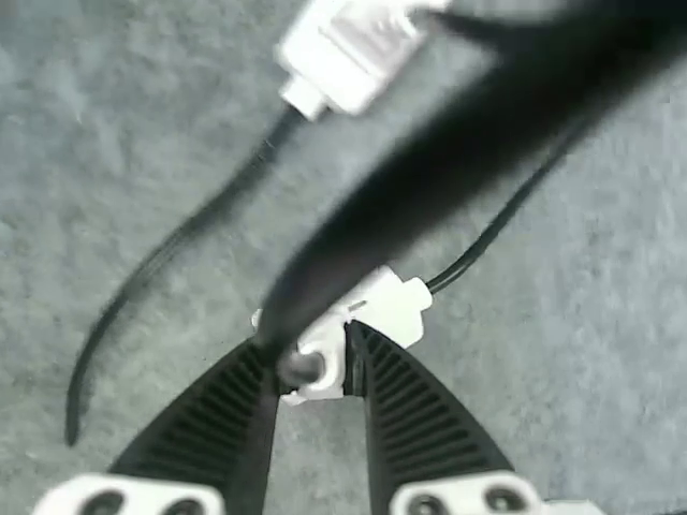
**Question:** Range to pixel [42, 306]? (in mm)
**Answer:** about 141 mm

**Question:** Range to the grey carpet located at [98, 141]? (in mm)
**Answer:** about 136 mm

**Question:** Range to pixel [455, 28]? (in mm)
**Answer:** about 161 mm

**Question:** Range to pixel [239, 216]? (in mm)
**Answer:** about 152 mm

